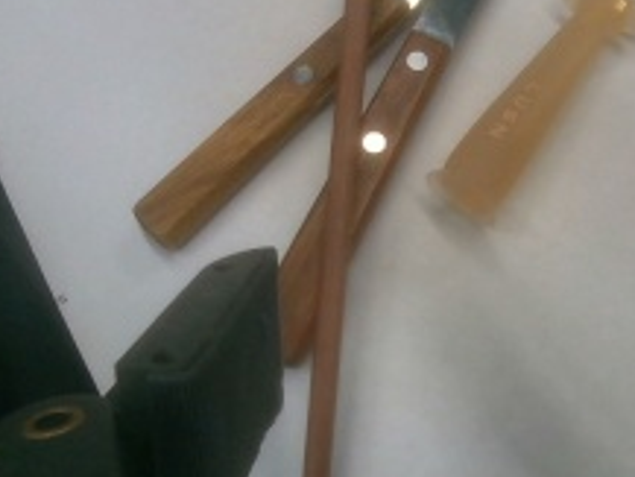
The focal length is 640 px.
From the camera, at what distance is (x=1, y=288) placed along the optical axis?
0.251m

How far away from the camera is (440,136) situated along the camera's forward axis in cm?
17.9

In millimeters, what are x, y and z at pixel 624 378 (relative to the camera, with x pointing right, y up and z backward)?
(73, -34, -142)

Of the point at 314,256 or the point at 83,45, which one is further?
the point at 83,45

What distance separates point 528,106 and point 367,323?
69mm

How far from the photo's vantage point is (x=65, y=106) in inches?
8.61

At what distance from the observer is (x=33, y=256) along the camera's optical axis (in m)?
0.201

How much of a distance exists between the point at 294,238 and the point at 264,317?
0.073 meters

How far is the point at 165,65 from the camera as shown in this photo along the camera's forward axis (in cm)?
21.5

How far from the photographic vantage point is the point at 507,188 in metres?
0.156

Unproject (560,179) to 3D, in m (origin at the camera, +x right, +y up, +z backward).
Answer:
(0.066, 0.016, -0.165)

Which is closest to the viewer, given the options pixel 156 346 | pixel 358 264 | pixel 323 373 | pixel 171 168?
pixel 156 346

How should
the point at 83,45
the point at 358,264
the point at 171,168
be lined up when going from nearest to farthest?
the point at 358,264
the point at 171,168
the point at 83,45

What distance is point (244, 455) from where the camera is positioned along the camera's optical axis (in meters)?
0.085

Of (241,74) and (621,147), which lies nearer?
(621,147)

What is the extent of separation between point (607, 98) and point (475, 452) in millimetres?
103

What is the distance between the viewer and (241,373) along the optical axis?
0.084 meters

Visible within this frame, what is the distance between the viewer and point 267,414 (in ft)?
0.314

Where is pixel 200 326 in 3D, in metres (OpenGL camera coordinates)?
(-0.014, -0.011, -0.080)

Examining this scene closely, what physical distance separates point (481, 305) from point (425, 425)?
0.033 m

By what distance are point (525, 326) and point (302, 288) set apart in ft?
0.185

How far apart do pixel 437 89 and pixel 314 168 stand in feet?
0.141

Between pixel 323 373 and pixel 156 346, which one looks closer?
pixel 156 346
